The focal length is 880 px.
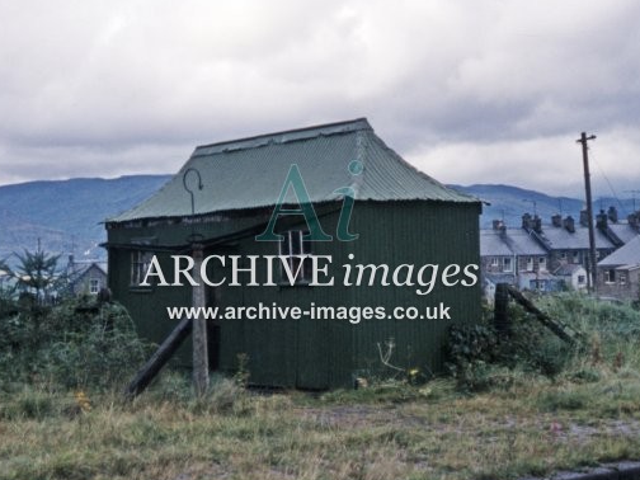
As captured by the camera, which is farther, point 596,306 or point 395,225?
point 596,306

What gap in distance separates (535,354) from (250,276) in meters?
5.12

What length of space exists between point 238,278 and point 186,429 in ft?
22.4

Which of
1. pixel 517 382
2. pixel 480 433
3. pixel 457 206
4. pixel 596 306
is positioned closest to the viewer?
pixel 480 433

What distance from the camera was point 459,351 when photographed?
590 inches

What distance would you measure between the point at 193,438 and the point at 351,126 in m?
8.82

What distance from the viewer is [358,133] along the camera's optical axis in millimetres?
16215

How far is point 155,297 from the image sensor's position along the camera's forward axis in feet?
57.6

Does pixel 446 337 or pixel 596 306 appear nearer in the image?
pixel 446 337

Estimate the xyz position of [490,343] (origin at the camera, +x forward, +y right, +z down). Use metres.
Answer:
(15.09, 2.92, 1.77)

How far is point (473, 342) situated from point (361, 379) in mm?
2317

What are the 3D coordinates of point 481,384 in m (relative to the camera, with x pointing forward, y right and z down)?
(13.27, 2.43, 2.17)

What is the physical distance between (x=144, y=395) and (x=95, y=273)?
162 feet

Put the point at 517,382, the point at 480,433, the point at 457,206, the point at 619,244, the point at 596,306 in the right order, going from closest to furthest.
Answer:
the point at 480,433, the point at 517,382, the point at 457,206, the point at 596,306, the point at 619,244

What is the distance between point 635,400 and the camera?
11.7 metres

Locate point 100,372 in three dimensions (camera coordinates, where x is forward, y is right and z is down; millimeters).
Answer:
(11734, -2930, 1775)

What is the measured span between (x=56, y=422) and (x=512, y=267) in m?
69.5

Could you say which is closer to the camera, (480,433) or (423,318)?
(480,433)

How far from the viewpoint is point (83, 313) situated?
13.0m

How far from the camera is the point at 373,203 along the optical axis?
48.3ft

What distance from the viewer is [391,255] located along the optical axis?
14853 mm

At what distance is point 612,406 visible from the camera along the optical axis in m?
11.1

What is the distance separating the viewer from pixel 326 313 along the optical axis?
14658 millimetres
